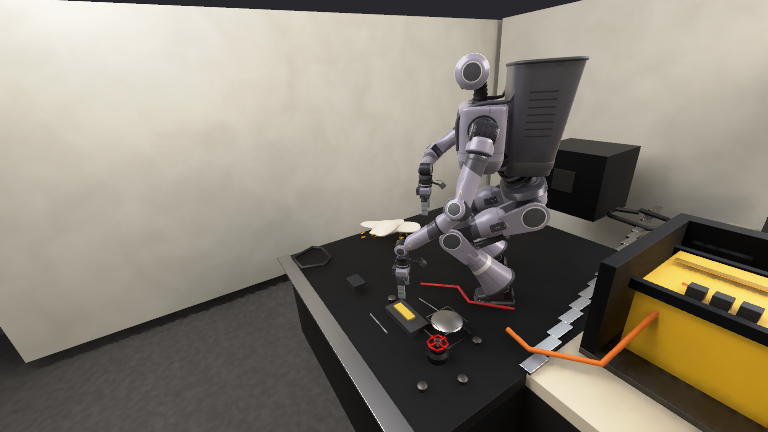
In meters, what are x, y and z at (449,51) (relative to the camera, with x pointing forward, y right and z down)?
(3.197, 0.663, -1.666)

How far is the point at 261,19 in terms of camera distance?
2.273 m

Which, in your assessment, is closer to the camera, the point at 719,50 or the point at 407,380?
the point at 407,380

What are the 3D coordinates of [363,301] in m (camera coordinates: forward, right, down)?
(1.624, -0.105, 0.440)

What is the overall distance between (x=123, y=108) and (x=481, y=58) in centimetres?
221.1

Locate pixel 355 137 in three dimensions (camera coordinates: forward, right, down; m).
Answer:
(2.947, -0.266, -0.733)

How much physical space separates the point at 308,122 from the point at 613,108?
259.3cm

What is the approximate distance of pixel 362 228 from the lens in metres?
3.311

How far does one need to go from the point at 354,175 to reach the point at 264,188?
844 millimetres

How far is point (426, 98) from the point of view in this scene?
10.588 feet

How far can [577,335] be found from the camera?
1335 mm

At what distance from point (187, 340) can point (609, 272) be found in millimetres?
2746

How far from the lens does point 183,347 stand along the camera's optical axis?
2353 millimetres

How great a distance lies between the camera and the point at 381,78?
2900mm

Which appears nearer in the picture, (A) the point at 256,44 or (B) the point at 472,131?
(B) the point at 472,131

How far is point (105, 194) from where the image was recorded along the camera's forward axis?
6.947ft

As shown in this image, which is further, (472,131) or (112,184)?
(112,184)

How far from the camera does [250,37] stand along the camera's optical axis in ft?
7.454

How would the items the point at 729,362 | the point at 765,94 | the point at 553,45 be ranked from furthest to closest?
the point at 553,45 → the point at 765,94 → the point at 729,362

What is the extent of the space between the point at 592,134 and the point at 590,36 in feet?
2.692

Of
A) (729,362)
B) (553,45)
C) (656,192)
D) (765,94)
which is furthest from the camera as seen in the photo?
(553,45)

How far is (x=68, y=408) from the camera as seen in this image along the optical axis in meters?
1.946

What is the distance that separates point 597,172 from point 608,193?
22.2 cm
